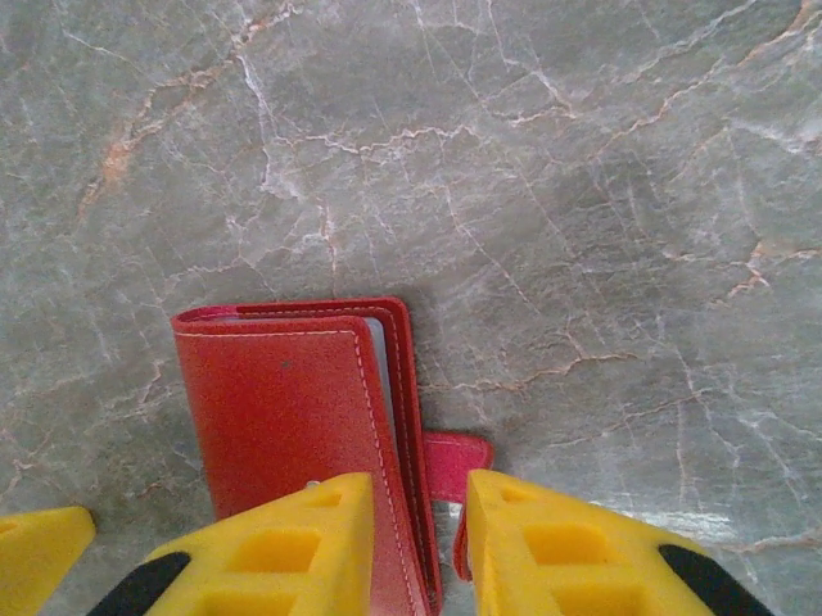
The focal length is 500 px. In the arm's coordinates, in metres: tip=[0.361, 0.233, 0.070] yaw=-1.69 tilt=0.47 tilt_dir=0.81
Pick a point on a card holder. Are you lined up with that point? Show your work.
Card holder: at (285, 413)
Going straight down, the gripper lands at: (487, 399)
Offset right in the picture ≈ -0.050 m
Offset up in the picture ≈ -0.003 m
Picture right, in the arm's axes = (cos(yaw), sin(yaw)) = (cos(-1.69), sin(-1.69)) = (-0.119, -0.993)
Picture up, in the arm's axes = (-sin(yaw), cos(yaw)) = (0.993, -0.119)
Move = offset right · picture right + offset up · picture up = -0.050 · (-0.119, -0.993) + (-0.003) · (0.993, -0.119) = (0.003, 0.050) m
Goal = tip + move = (0.361, 0.233) + (0.003, 0.050) = (0.364, 0.283) m
Distance to move = √(0.003² + 0.050²) = 0.050 m
Lined up (within 0.02 m)? 0.050 ≥ 0.02, so no
